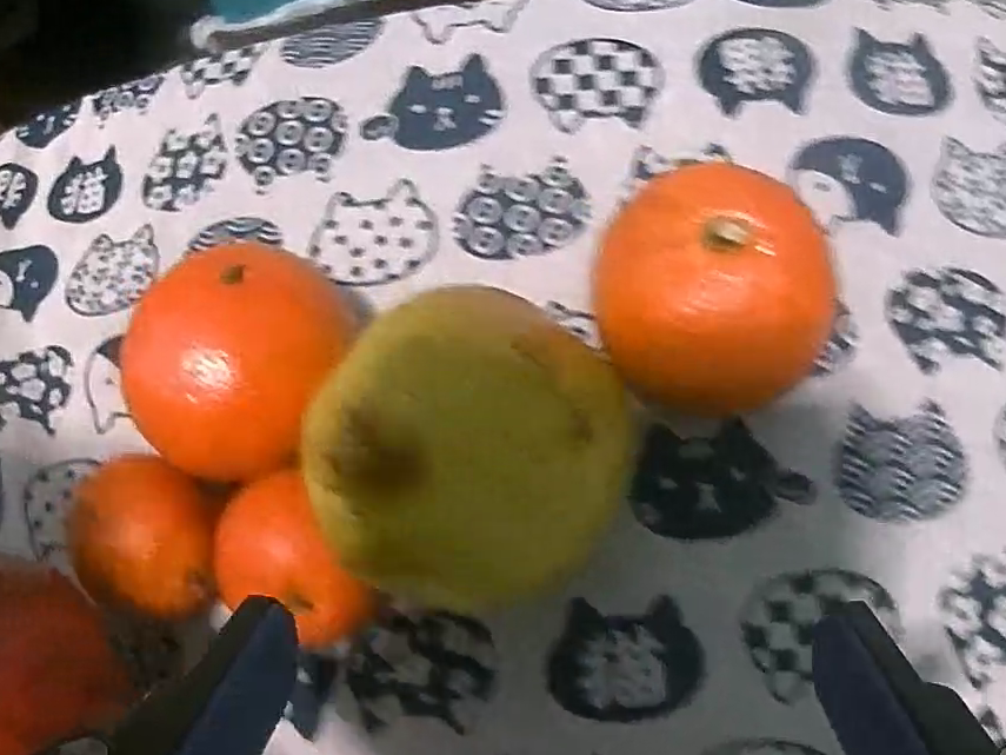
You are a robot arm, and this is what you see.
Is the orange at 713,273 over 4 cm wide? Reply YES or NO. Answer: YES
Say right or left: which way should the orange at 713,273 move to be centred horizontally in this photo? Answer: left
